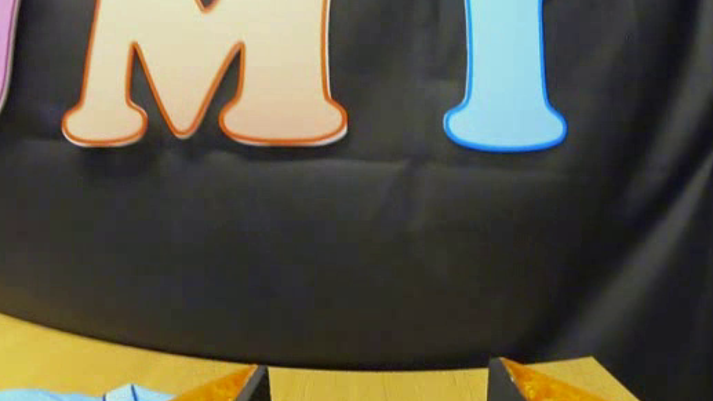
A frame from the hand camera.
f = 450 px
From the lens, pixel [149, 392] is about 17 in away.
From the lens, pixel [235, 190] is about 19 in away.
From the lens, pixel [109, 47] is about 17 in away.
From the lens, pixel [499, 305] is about 22 in away.
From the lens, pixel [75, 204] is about 19 in away.
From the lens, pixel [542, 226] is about 22 in away.
